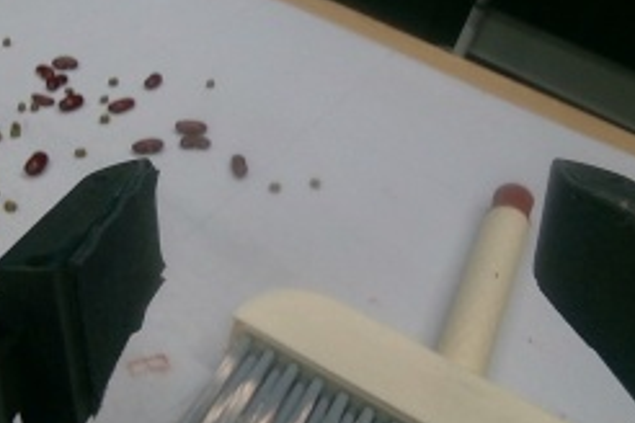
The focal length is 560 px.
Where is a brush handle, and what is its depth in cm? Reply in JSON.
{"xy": [465, 344], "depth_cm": 22.5}
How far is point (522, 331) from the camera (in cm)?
25.7
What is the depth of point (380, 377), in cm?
19.3
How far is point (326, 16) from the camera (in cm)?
52.3
